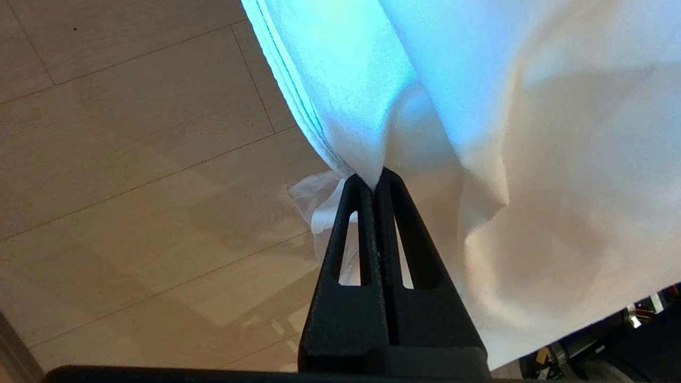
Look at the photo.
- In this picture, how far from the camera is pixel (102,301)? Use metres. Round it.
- Approx. 0.67 metres.
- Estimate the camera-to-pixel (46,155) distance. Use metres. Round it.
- Approx. 0.59 metres.
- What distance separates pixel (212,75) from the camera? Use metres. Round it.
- Approx. 0.63 metres.
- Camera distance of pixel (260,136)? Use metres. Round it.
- Approx. 0.67 metres.
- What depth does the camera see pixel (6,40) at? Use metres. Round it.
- Approx. 0.55 metres.
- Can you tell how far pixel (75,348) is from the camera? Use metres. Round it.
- Approx. 0.67 metres.
